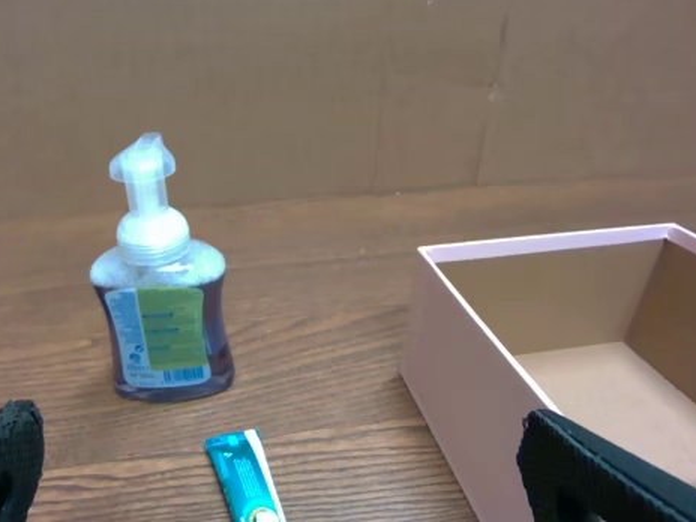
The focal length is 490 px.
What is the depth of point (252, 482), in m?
0.261
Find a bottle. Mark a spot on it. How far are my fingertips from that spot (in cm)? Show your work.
Where the fingertips would meet: at (280, 427), depth ≈ 9.5 cm
Bottle: at (158, 273), depth ≈ 27.9 cm
Ahead = object depth − fingertip depth = 27.9 − 9.5 = 18.4 cm
Right of the fingertips ≈ -7.2 cm
Down from the fingertips ≈ -2.3 cm
Straight-line distance = √(ahead² + right² + down²) = √(18.4² + (-7.2)² + (-2.3)²) = 19.9 cm
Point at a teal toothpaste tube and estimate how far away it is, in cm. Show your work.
Pixel: (234, 449)
Edges: (222, 488), (269, 472)
Size in the image = √((269 − 222)² + (488 − 472)²) = 50 px
Real size ≈ 2.7 cm
Depth = focal length × real size / size in the image = 490 × 2.7 / 50 = 26.5 cm
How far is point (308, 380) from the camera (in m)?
0.348
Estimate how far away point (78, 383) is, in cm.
34.6
